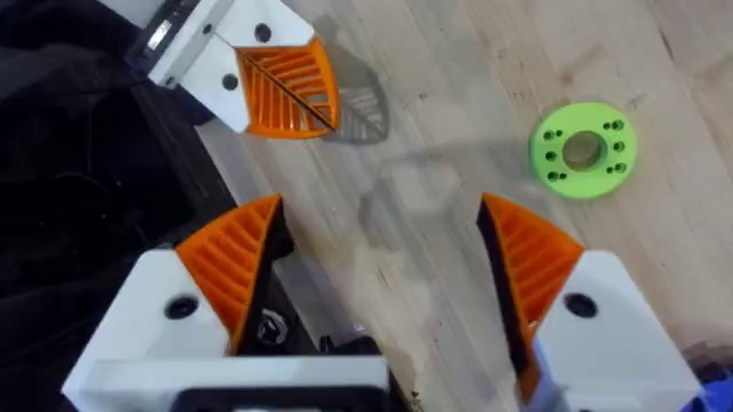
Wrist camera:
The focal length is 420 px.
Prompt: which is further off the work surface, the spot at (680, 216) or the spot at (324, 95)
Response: spot at (324, 95)

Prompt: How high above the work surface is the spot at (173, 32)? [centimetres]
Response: 19.7

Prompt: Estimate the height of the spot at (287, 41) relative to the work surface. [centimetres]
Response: 17.7

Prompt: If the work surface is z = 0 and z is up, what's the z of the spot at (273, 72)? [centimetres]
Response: 17.0

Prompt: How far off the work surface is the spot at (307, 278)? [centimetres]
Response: 0.0

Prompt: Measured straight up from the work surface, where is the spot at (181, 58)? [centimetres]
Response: 19.2

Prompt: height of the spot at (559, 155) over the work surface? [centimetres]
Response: 2.0

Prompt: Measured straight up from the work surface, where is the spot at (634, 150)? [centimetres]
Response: 2.0

